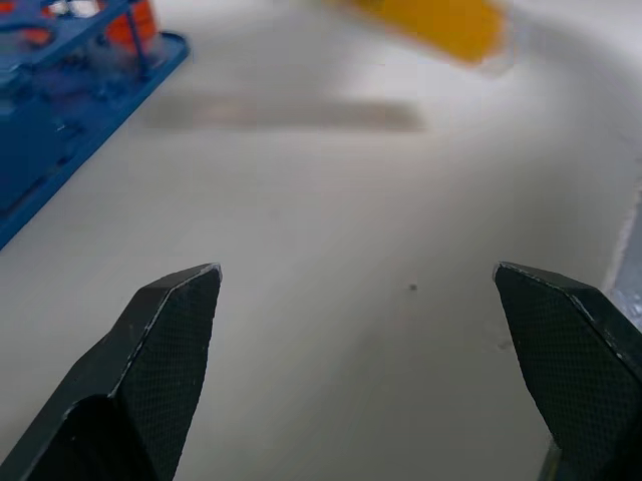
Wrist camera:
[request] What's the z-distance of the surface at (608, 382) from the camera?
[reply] around 6.2 centimetres
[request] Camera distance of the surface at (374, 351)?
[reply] around 12.4 centimetres
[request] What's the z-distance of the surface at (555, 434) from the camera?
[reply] around 7.5 centimetres
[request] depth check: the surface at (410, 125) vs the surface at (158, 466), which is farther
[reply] the surface at (410, 125)
